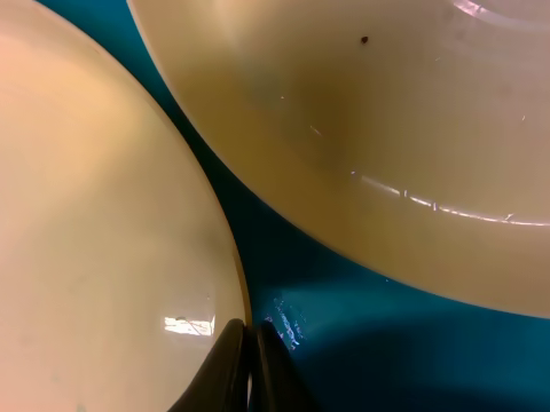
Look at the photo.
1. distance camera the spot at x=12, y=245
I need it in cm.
approx. 11.8 cm
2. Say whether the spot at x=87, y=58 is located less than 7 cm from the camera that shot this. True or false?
false
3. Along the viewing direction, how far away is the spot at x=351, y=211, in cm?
approx. 9.2 cm
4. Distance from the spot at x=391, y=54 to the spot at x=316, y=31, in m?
approx. 0.018 m
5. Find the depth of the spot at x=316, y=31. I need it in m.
approx. 0.088 m
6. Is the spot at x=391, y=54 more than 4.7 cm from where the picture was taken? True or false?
true
